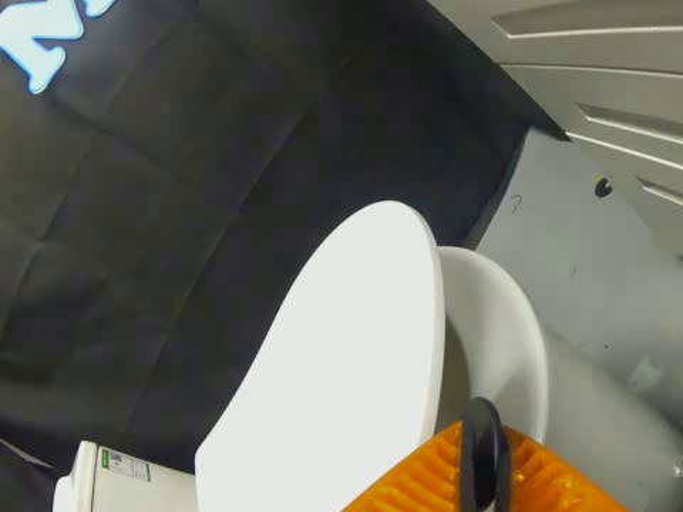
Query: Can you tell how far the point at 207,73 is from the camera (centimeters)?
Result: I'd say 90.5 centimeters.
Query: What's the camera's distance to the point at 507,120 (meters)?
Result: Estimated at 1.157 meters.
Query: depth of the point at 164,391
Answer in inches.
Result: Roughly 40.5 inches.
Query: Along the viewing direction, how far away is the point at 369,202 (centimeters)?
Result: Estimated at 106.5 centimeters.
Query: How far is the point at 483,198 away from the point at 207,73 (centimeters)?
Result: I get 77.2 centimeters.
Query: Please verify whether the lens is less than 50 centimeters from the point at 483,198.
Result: no
